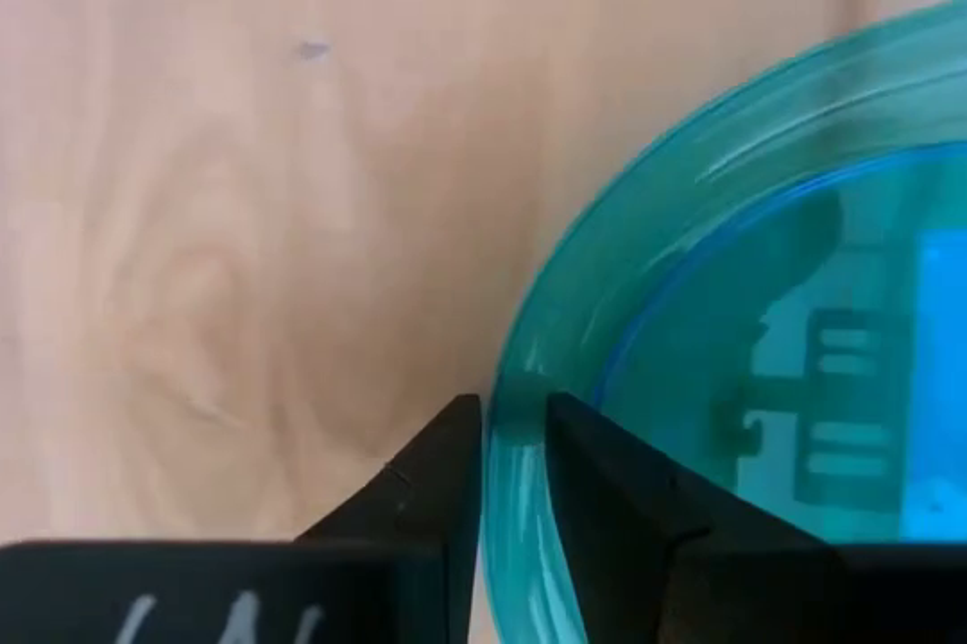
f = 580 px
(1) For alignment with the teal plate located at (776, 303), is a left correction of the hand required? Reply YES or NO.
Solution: NO.
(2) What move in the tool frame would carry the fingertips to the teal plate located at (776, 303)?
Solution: Right 2.0 inches, up 0.9 inches and forward 0.3 inches.
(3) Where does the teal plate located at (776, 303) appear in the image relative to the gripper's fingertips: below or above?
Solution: Above.
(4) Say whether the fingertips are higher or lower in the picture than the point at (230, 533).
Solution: Higher.
